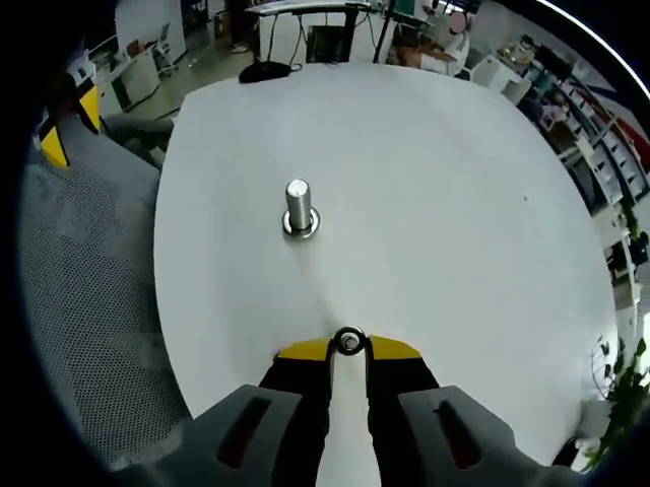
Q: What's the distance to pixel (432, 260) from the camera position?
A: Around 8.8 in
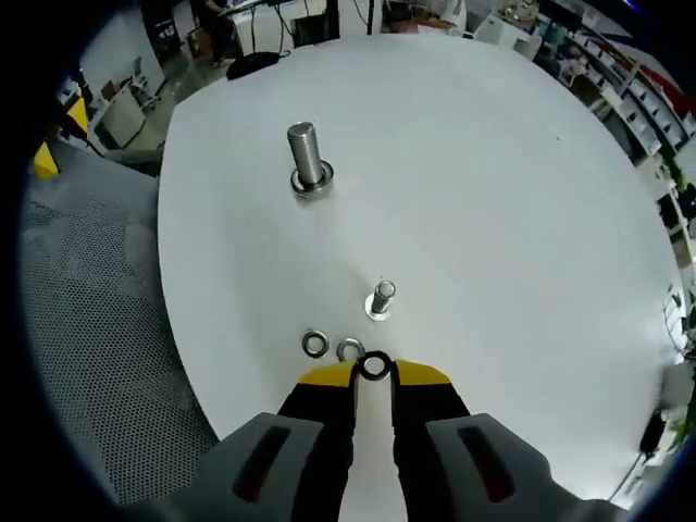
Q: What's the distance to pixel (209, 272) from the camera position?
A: Around 6.7 in
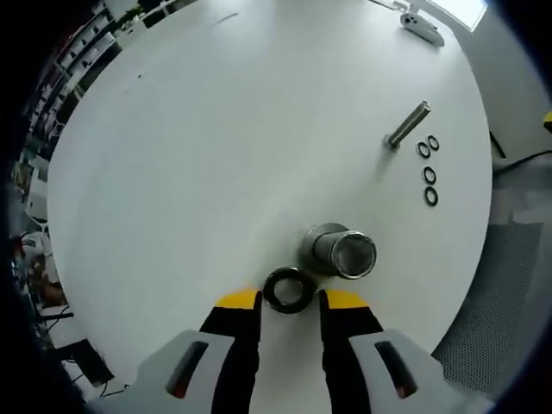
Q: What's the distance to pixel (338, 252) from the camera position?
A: Around 2.5 in
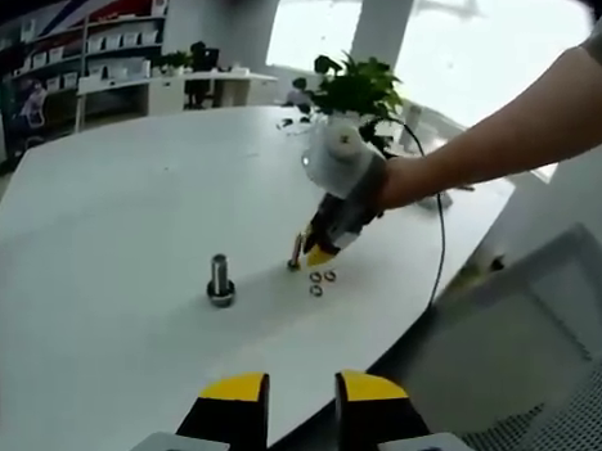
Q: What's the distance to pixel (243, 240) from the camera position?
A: Around 17.0 in
